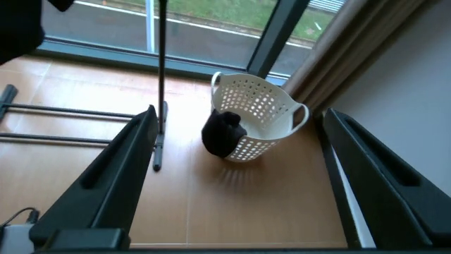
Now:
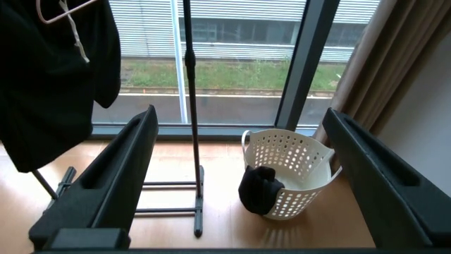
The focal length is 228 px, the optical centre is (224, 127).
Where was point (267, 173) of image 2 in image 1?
[232, 119]
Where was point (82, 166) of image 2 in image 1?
[24, 86]
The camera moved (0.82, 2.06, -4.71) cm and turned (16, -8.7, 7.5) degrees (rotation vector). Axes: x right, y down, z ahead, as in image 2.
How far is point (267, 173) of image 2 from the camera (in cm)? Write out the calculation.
Same point in image 1: (232, 119)
Lens distortion: small
Corrected for the turn = (232, 119) rotated by (-16, 8.7, -7.5) degrees = (271, 181)
Shift in y = 181 - 173 = 8 px, too small to triangulate
Depth: about 107.5 cm
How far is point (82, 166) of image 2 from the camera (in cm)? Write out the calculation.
Same point in image 1: (24, 86)
Lens distortion: small
Corrected for the turn = (24, 86) rotated by (-16, 8.7, -7.5) degrees = (78, 173)
Shift in y = 173 - 166 = 7 px, too small to triangulate
Depth: about 140.9 cm
